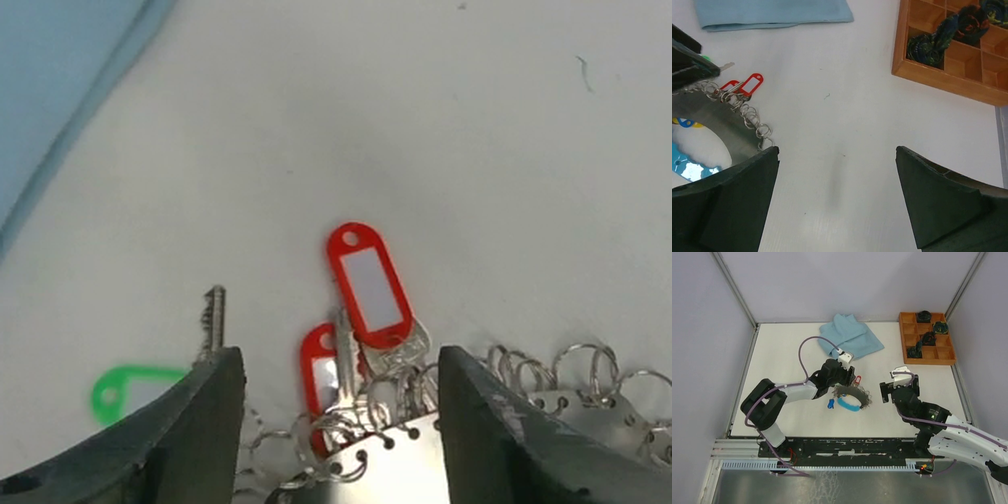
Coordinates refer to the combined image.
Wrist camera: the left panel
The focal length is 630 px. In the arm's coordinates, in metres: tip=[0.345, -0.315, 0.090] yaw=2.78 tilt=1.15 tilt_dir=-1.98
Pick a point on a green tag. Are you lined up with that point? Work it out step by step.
Green tag: at (131, 388)
Where the gripper would land if lowered vertically: (317, 388)
Error right in the image ≈ -0.063 m
Error up in the image ≈ -0.001 m
Image right, in the arm's axes = (cos(yaw), sin(yaw)) = (cos(2.78), sin(2.78)) = (-0.935, 0.354)
Image up, in the arm's axes = (-sin(yaw), cos(yaw)) = (-0.354, -0.935)
Move = error right * image right + error up * image up = -0.063 * (-0.935, 0.354) + (-0.001) * (-0.354, -0.935) = (0.059, -0.021) m
New position = tip + move = (0.345, -0.315) + (0.059, -0.021) = (0.404, -0.336) m
Distance to move = sqrt(0.059^2 + (-0.021)^2) = 0.063 m
Lined up (within 0.02 m)? 0.063 >= 0.02, so no
